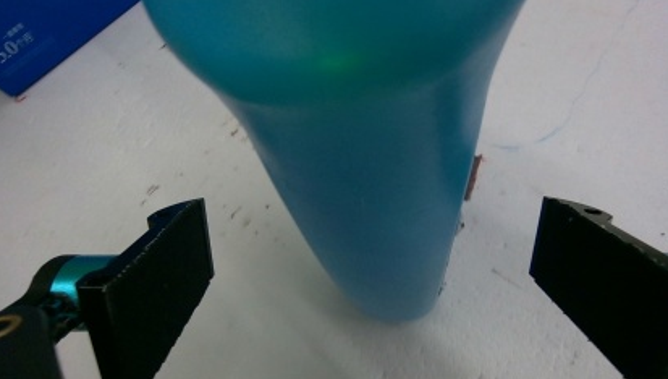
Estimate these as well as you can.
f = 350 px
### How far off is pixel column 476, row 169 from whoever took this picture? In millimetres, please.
195 millimetres

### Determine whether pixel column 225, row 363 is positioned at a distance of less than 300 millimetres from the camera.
Yes

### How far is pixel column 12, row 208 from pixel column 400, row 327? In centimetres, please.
27.5 centimetres

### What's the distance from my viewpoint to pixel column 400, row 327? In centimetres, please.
16.4 centimetres

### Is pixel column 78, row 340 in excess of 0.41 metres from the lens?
No

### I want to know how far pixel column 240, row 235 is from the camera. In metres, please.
0.202 metres

